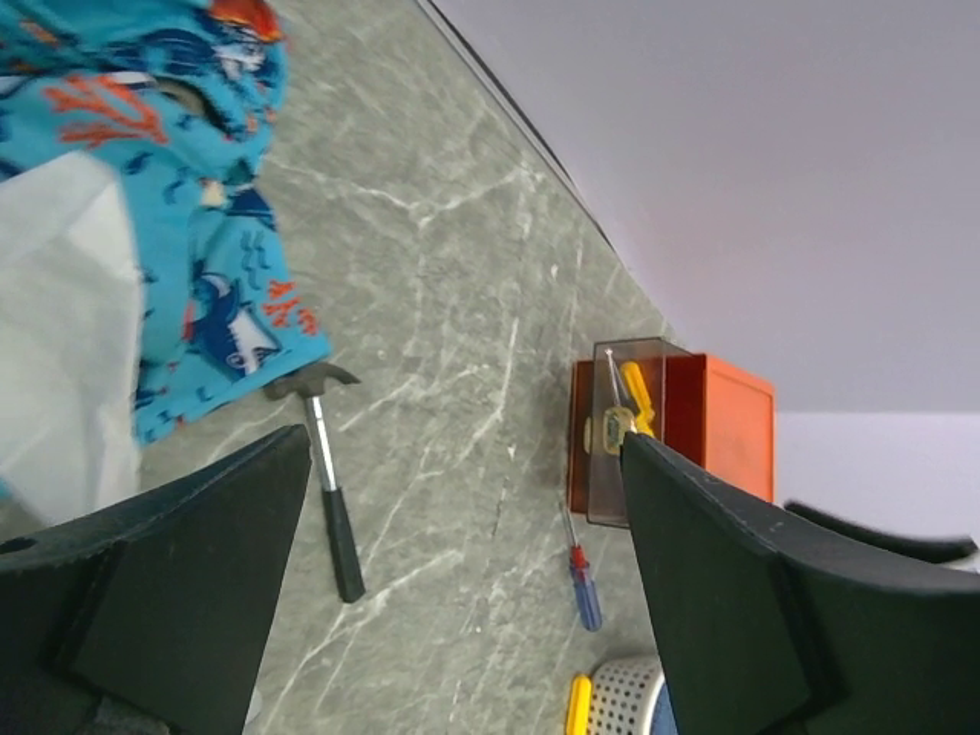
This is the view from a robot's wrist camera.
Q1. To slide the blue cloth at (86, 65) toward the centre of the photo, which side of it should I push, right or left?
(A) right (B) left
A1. (B)

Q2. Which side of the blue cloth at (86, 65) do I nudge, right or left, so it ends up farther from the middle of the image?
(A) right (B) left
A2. (A)

